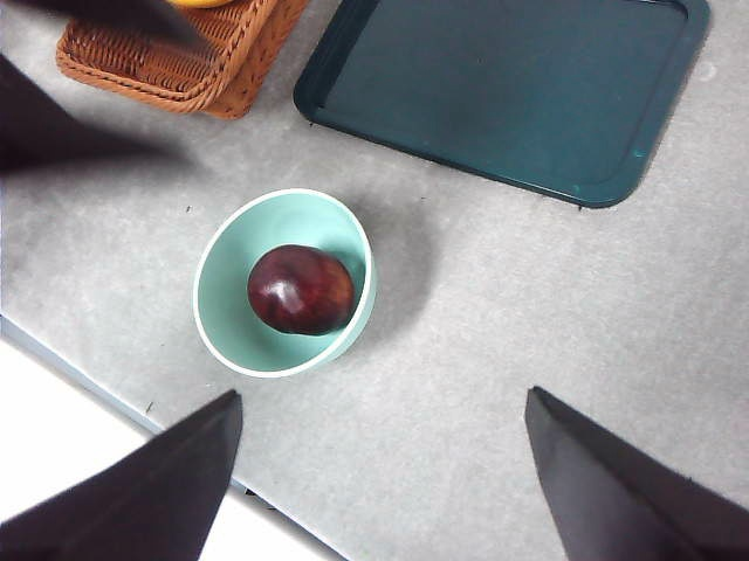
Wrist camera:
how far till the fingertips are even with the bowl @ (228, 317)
21 centimeters.
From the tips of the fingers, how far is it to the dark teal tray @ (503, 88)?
31 centimeters.
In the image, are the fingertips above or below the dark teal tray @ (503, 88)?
Below.
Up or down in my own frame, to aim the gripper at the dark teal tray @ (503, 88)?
Up.
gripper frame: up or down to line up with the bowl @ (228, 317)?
Down.
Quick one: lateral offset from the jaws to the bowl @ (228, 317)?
Left 10 centimeters.
